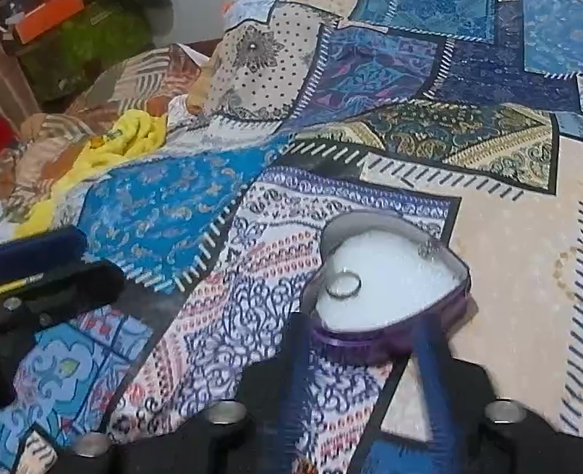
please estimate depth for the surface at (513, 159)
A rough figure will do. ~13 inches
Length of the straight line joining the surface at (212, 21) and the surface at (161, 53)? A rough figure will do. ~26 inches
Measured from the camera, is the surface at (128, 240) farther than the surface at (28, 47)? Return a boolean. false
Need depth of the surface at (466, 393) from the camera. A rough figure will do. ~3 inches
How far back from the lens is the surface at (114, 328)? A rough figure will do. ~12 inches
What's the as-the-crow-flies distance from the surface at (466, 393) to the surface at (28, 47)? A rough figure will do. ~76 inches
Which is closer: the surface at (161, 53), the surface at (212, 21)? the surface at (161, 53)
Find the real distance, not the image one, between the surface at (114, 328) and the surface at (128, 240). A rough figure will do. ~4 inches
